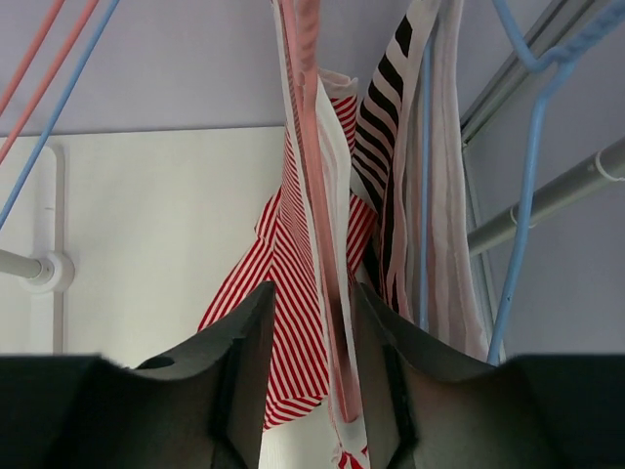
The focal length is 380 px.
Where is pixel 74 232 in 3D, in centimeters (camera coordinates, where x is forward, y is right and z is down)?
(53.1, -33.9, -0.9)

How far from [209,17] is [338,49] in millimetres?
146

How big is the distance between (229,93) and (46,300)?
0.360 m

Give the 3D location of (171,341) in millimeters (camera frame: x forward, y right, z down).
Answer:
(503, -192, 136)

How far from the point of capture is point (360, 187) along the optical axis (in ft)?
1.724

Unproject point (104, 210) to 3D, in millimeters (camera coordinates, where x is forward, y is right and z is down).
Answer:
(542, -302, -40)

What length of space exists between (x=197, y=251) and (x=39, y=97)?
0.267 metres

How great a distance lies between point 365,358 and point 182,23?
40.7 cm

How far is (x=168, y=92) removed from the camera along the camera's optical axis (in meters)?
0.493

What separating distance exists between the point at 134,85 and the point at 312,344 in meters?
0.397

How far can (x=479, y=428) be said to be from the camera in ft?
0.140

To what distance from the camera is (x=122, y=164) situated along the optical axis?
22.11 inches

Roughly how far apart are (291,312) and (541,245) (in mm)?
326

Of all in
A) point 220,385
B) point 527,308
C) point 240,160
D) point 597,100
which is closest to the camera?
point 220,385

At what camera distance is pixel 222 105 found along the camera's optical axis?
20.90 inches

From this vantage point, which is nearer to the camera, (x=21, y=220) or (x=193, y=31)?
(x=193, y=31)

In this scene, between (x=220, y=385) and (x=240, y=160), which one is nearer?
(x=220, y=385)

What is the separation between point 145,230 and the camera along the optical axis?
53.9 cm

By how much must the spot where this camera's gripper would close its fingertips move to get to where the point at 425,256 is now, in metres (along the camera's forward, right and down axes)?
(0.092, 0.071, -0.008)

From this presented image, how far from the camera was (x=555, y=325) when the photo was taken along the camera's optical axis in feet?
1.484

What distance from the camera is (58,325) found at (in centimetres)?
49.0

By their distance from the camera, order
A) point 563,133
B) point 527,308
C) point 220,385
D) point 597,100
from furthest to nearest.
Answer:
point 527,308, point 563,133, point 597,100, point 220,385

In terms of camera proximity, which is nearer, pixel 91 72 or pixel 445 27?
pixel 445 27

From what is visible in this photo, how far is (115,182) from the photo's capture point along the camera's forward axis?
55.4 cm

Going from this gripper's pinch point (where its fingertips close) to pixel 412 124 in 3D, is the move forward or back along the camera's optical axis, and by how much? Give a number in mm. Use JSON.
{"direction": "forward", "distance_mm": 113}

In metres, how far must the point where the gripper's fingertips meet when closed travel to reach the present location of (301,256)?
0.341

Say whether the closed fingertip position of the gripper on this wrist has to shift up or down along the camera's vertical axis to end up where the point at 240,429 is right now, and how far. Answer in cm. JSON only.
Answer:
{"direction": "down", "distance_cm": 2.3}
